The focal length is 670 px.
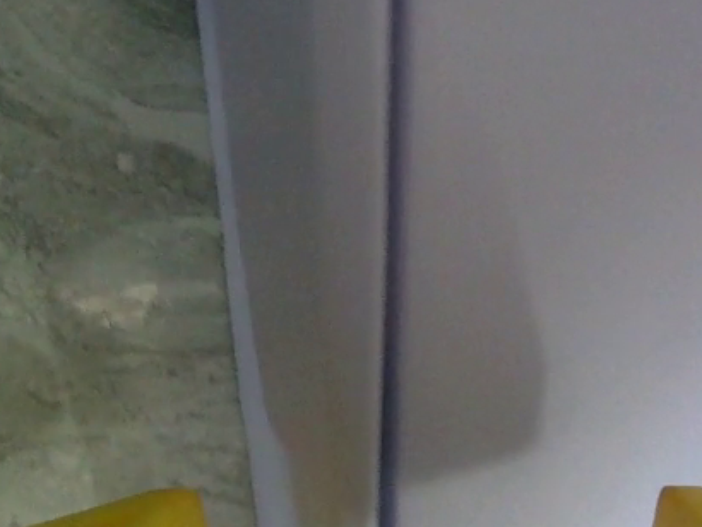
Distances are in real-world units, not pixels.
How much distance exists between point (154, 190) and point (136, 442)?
1.65 inches

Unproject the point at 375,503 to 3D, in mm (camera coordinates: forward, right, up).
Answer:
(90, 3, -32)

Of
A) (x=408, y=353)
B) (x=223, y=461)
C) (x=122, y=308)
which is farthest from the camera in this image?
(x=223, y=461)

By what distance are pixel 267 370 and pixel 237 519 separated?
43 millimetres

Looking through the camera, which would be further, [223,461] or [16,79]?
[223,461]

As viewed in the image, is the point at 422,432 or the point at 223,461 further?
the point at 223,461

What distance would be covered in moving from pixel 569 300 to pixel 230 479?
70 mm

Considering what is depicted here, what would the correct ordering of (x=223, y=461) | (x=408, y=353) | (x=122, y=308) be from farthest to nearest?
1. (x=223, y=461)
2. (x=122, y=308)
3. (x=408, y=353)

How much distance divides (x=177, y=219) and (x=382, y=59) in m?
0.047

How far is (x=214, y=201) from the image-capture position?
0.101 metres

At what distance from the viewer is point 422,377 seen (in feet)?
0.267

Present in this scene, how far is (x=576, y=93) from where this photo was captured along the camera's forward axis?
0.074 metres

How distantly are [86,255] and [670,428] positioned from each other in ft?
0.347

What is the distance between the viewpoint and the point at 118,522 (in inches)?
3.21

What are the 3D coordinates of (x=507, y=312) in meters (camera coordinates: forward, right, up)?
(0.084, 0.020, -0.006)

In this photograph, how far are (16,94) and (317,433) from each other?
5.6cm

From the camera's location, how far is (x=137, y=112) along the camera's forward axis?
9.1 cm

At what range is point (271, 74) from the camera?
0.074 m

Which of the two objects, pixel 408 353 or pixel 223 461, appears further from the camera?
pixel 223 461

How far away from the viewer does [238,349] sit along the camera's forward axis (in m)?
0.110

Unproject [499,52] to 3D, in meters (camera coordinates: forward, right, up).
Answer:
(0.067, 0.015, 0.021)

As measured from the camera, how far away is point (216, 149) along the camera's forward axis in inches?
3.78

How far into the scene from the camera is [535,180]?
0.077m
